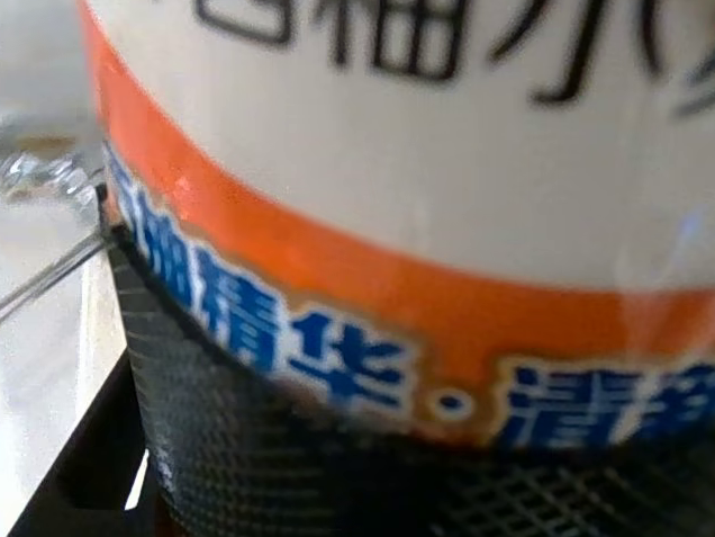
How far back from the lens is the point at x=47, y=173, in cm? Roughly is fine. 36 centimeters from the camera.
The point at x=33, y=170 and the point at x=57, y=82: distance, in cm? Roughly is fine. 8 centimeters or so.
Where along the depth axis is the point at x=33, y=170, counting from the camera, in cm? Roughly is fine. Around 36 centimeters.
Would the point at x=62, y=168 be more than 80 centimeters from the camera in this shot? No
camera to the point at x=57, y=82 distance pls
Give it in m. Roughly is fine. Looks like 0.42 meters.
